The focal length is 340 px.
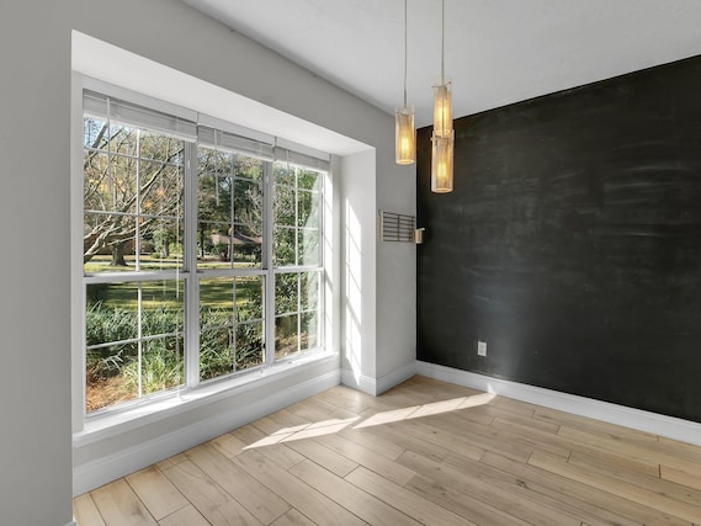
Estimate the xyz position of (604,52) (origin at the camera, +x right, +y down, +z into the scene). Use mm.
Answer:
(1702, -1411, 2262)

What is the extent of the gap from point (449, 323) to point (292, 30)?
2799 millimetres

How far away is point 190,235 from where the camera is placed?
8.11ft

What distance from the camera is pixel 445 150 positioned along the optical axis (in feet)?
5.05

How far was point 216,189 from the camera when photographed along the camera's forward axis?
2.61 m

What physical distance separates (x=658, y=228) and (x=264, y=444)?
3192 millimetres

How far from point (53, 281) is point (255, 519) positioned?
1.47 metres

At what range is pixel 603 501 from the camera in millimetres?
1791

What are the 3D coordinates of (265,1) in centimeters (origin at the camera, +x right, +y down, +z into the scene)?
(-45, -139, 184)

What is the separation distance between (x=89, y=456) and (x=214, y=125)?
7.19ft

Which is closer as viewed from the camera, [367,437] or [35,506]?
[35,506]

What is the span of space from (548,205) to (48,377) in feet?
11.3

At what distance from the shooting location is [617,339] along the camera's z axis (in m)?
2.60

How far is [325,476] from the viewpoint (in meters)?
2.04

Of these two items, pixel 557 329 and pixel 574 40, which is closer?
pixel 574 40

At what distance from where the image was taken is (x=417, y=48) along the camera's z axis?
87.6 inches

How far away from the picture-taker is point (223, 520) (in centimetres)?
171

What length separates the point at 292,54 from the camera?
2325mm

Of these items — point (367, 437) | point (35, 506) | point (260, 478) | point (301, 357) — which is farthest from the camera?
point (301, 357)

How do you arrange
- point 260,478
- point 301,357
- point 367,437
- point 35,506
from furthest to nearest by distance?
1. point 301,357
2. point 367,437
3. point 260,478
4. point 35,506

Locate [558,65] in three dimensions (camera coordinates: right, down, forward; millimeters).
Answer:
(1494, -1412, 2427)

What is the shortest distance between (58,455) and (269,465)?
107cm
